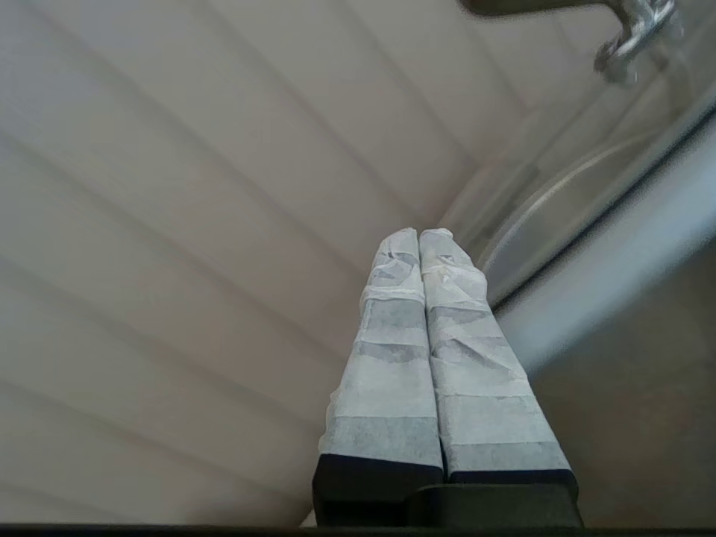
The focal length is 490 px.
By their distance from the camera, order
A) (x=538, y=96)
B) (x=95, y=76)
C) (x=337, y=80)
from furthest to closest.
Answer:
(x=538, y=96)
(x=337, y=80)
(x=95, y=76)

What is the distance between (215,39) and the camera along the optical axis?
0.34 meters

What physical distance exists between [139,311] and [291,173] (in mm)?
158

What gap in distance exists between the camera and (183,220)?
0.37m

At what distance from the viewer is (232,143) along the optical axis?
0.36m

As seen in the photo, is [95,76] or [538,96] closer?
[95,76]

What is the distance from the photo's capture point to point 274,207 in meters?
0.39

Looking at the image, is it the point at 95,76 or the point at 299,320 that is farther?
the point at 299,320

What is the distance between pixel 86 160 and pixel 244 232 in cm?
11.7

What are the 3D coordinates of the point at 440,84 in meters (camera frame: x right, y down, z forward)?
(0.071, -0.157, 0.414)

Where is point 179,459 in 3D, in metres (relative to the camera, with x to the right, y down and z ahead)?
(-0.157, 0.168, 0.431)

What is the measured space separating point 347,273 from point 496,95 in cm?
21.1

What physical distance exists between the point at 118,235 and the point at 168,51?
13.1 centimetres

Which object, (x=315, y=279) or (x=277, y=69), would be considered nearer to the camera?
(x=277, y=69)

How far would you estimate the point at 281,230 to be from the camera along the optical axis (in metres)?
0.40

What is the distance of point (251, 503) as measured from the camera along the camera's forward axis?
48.0 centimetres

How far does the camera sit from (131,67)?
1.059 feet

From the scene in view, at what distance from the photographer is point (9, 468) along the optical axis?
0.37m

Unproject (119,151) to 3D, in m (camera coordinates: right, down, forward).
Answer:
(-0.162, -0.079, 0.336)

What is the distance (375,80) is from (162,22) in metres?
0.16

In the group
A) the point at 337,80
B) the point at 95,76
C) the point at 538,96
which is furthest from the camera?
the point at 538,96

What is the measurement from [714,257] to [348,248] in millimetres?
287

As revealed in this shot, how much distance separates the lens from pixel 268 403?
451 mm
